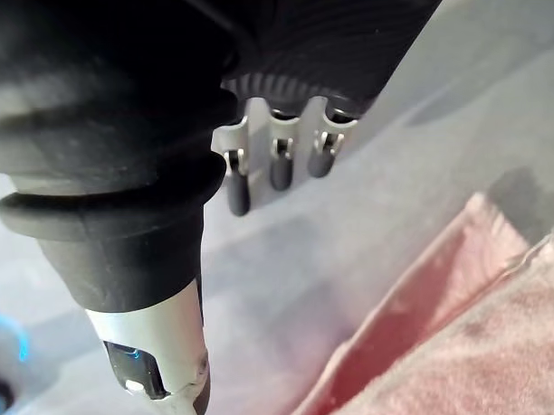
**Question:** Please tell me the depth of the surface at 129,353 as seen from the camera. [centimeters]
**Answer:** About 6.1 centimeters

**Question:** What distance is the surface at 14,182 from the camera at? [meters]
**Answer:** About 0.045 meters

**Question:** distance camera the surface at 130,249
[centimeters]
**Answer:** About 5.2 centimeters

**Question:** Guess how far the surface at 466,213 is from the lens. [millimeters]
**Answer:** About 236 millimeters

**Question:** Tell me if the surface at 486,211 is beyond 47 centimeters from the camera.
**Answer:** No

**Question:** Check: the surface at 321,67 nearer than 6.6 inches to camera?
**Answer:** Yes

